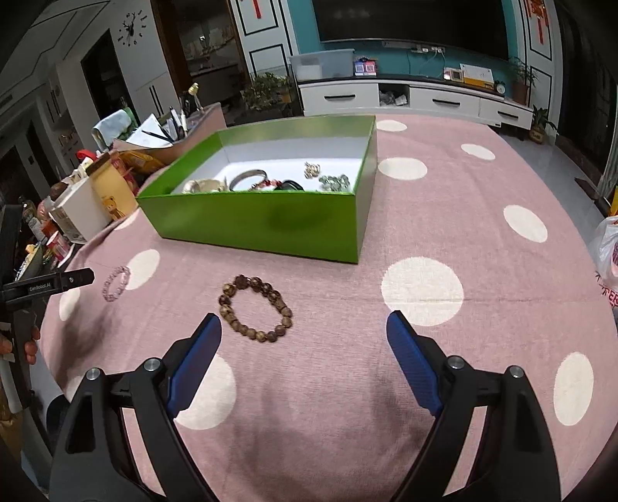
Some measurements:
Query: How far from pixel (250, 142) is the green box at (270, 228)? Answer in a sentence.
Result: They're about 9.5 inches apart.
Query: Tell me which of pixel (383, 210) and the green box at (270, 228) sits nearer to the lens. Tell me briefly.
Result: The green box at (270, 228), I think.
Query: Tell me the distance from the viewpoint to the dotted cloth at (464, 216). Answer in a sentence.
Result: I'd say 8.8 inches.
